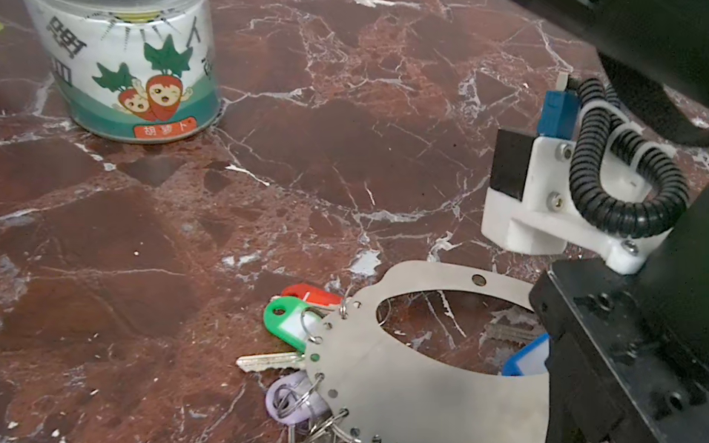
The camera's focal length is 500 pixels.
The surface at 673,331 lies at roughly 0.116 metres from the camera.
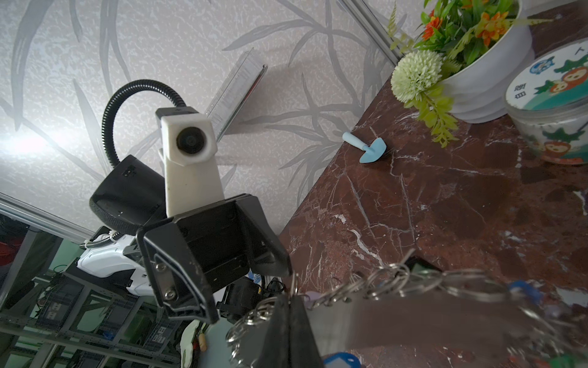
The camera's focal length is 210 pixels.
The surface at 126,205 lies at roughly 0.208 metres from the camera.
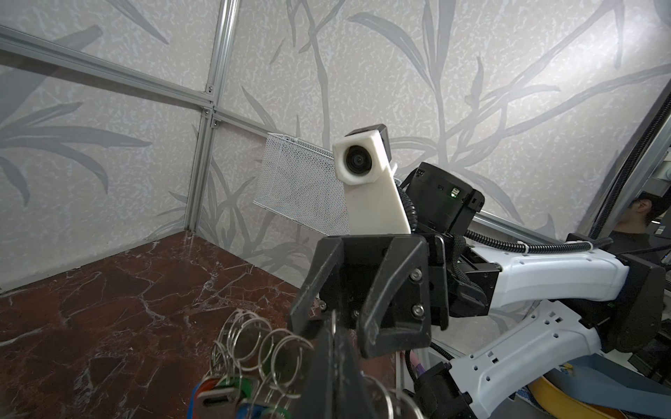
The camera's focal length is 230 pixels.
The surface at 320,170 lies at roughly 0.670 metres from the camera.
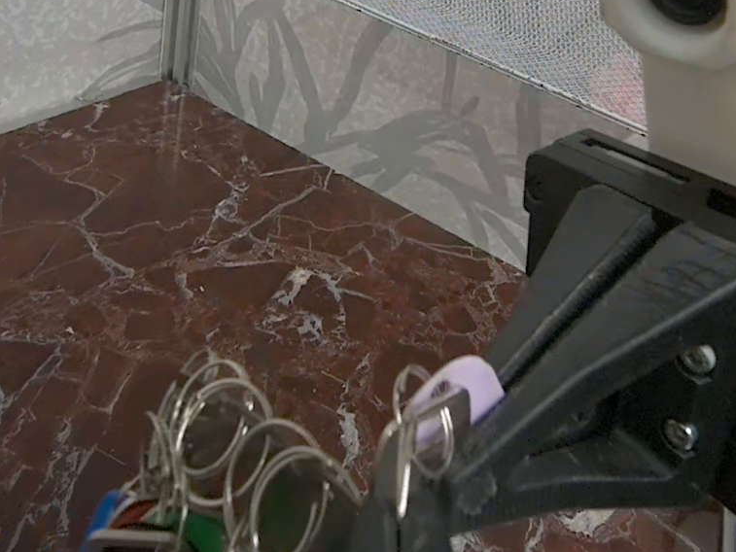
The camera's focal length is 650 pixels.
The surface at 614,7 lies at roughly 0.136 metres from the camera.
